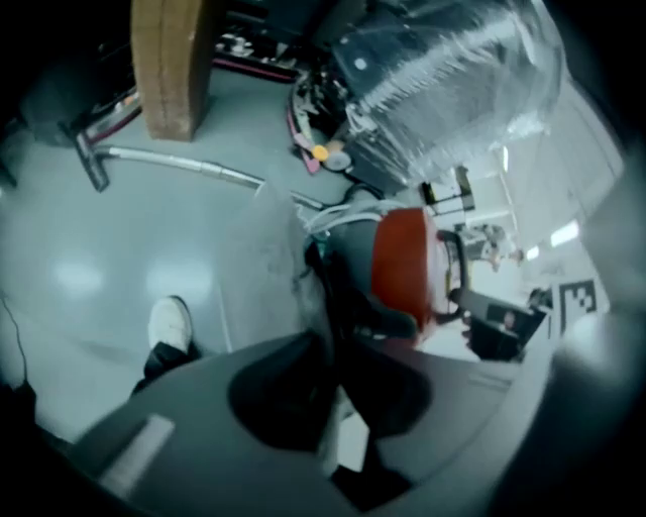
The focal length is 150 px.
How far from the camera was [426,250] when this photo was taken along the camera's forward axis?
0.441ft

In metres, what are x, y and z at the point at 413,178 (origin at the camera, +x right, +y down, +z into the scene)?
(0.473, -0.427, 0.678)

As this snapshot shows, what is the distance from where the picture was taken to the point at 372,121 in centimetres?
38.6

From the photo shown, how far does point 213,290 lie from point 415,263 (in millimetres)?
457

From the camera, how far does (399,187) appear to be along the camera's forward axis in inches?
30.70

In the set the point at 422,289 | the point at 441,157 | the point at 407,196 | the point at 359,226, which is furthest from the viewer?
the point at 407,196

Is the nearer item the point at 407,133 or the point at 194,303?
the point at 194,303

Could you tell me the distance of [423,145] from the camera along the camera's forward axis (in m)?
0.445

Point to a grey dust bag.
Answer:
(264,257)

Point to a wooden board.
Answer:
(172, 61)

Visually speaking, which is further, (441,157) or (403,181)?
(403,181)

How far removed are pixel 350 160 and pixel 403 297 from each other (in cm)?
64.3

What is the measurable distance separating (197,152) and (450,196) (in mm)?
2029

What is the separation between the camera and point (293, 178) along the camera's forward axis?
543 millimetres

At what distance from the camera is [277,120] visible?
508mm

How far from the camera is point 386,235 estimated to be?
0.561 ft

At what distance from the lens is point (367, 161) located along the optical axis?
57.6 centimetres

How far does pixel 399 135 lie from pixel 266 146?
0.487 metres

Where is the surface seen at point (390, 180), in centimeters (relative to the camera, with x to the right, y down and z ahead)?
(35.2, -41.7, 71.3)
